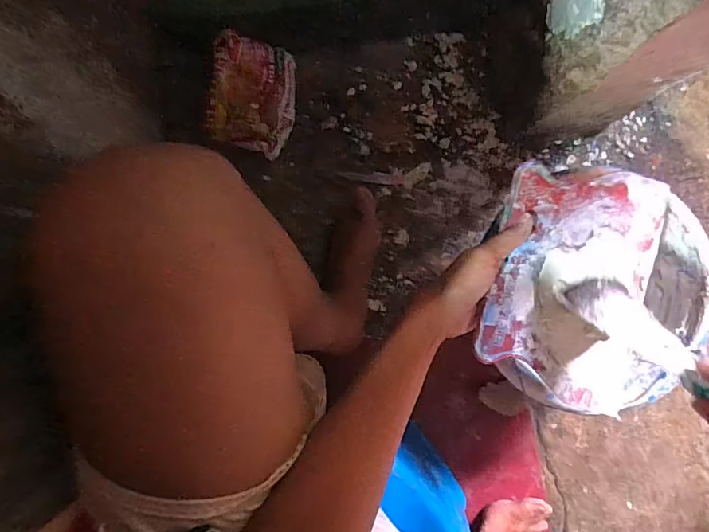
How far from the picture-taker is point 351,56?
62.2 centimetres

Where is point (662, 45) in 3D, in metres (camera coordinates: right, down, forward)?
(0.266, -0.190, 0.387)

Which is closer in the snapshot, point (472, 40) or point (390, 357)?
point (390, 357)

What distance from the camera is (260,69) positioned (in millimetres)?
564

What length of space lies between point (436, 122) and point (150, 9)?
0.373 m

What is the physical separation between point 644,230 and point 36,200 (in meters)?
0.473

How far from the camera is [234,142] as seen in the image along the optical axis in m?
0.580

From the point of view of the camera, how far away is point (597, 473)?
62.4 centimetres

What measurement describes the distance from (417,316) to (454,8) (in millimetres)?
473

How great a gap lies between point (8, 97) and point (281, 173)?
1.220 ft

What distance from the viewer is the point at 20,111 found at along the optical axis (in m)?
0.269

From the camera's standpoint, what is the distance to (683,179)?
26.04 inches

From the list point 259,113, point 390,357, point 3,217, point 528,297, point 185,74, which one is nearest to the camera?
point 3,217

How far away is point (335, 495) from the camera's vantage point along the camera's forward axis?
301mm

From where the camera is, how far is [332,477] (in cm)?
30.3

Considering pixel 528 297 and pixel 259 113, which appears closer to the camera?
pixel 528 297

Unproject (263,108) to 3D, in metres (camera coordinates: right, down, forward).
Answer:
(-0.118, -0.203, 0.579)

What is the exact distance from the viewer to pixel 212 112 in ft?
1.851

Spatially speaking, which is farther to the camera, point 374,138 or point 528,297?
point 374,138

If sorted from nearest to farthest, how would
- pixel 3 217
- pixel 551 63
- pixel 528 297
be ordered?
pixel 3 217 → pixel 528 297 → pixel 551 63

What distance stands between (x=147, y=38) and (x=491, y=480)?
702 millimetres

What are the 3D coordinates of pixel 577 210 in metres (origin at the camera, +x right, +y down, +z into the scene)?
(0.199, -0.049, 0.399)

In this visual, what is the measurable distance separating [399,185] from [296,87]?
19.5 cm
